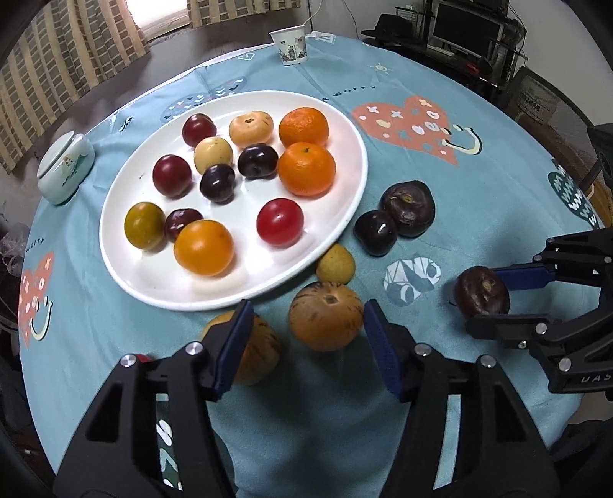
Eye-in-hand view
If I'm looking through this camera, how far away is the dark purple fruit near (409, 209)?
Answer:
16 cm
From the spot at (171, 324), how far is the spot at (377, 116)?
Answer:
30 cm
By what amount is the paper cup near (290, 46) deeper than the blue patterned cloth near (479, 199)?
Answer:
15 cm
